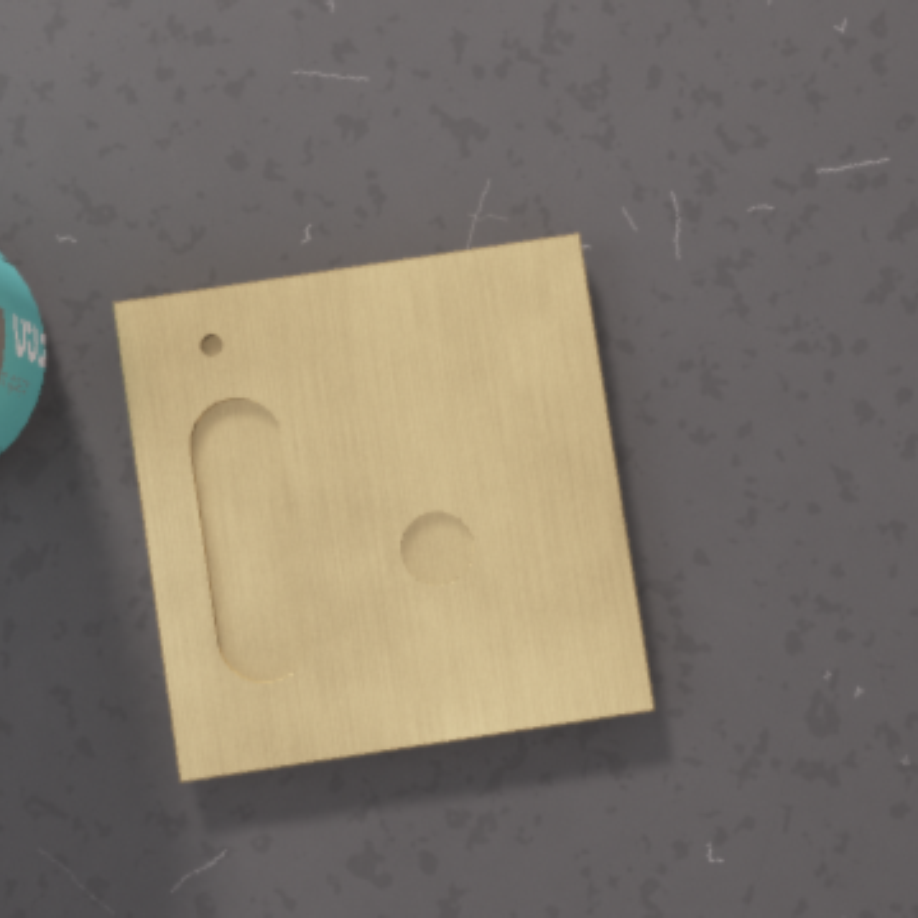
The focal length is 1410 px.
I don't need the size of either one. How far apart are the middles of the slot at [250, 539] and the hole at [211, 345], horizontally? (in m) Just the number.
0.047

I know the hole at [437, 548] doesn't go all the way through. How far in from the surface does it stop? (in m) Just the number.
0.003

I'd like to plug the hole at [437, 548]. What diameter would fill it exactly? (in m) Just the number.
0.017

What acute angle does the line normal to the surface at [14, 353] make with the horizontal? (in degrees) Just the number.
0

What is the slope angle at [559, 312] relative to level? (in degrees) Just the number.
0

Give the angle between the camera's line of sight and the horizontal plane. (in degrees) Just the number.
87

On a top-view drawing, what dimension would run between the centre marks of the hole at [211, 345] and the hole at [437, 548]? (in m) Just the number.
0.072

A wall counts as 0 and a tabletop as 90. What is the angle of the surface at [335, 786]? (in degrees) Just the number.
90

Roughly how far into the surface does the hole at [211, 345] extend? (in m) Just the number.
0.004

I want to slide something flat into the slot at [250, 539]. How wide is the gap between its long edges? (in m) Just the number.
0.022

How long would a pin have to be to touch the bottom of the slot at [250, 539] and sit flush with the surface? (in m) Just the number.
0.004

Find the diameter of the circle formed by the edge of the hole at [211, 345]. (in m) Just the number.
0.005

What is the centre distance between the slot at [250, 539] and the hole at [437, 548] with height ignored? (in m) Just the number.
0.044

